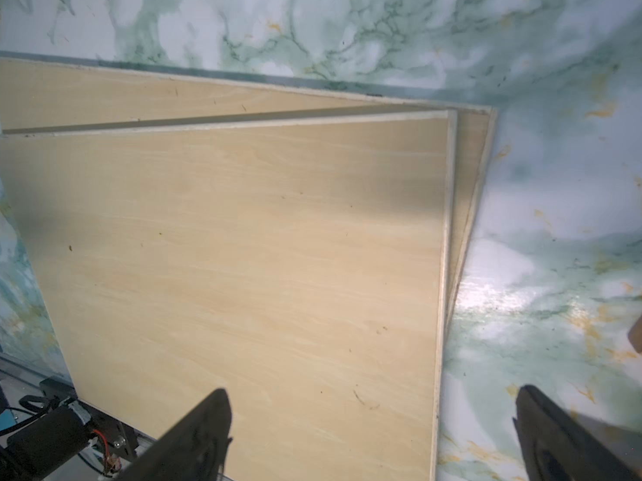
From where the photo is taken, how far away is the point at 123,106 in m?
0.231

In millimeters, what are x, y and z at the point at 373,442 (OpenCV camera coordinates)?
(37, 130, 198)

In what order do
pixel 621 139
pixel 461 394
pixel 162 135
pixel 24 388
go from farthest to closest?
pixel 24 388, pixel 162 135, pixel 461 394, pixel 621 139

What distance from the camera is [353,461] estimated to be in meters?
0.213

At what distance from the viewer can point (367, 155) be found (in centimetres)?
15.0

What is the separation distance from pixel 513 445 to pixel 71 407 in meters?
0.533

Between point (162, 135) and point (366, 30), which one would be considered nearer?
point (366, 30)

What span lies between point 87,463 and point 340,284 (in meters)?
0.540

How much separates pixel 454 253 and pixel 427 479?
0.149 m

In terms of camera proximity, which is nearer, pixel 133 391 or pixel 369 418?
pixel 369 418

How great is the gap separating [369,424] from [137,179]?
0.238 metres

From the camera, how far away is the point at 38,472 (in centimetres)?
40.6

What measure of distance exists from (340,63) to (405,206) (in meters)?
0.078

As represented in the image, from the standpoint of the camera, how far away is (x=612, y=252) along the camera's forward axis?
113 mm

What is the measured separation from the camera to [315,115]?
15.9 cm

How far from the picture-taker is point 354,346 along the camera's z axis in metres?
0.183

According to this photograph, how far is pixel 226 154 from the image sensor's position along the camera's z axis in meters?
0.196

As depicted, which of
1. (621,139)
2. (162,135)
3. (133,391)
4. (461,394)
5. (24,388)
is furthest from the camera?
(24,388)

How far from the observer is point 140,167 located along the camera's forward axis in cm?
23.8

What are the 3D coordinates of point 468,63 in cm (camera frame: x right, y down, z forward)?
(6.8, -7.6, 12.3)

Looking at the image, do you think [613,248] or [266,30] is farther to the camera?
[266,30]

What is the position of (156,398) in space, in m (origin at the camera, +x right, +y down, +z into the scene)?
(-0.160, 0.148, 0.321)

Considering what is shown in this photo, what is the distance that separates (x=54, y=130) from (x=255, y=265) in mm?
215
